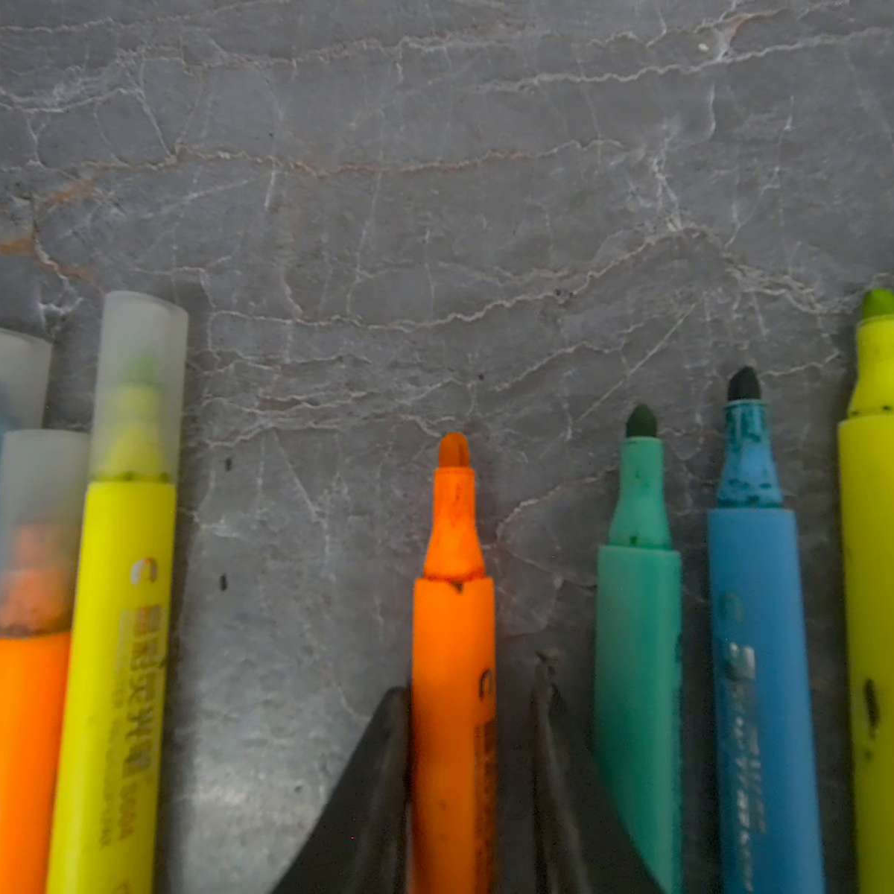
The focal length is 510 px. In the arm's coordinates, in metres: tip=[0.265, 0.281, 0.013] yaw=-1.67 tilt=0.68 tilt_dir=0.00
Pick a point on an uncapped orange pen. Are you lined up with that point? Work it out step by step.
Uncapped orange pen: at (451, 541)
Spot straight below the gripper: (463, 718)
Offset right in the image: about -0.001 m
Offset up in the image: about 0.031 m
Image right, in the arm's axes = (cos(yaw), sin(yaw)) = (cos(-1.67), sin(-1.67)) = (-0.099, -0.995)
Image up, in the arm's axes = (-sin(yaw), cos(yaw)) = (0.995, -0.099)
Move = offset right * image right + offset up * image up = -0.001 * (-0.099, -0.995) + 0.031 * (0.995, -0.099) = (0.031, -0.002) m
Goal = tip + move = (0.265, 0.281) + (0.031, -0.002) = (0.296, 0.279) m
Length of the move = sqrt(0.031^2 + (-0.002)^2) = 0.031 m
Lined up (within 0.02 m)? 0.031 >= 0.02, so no
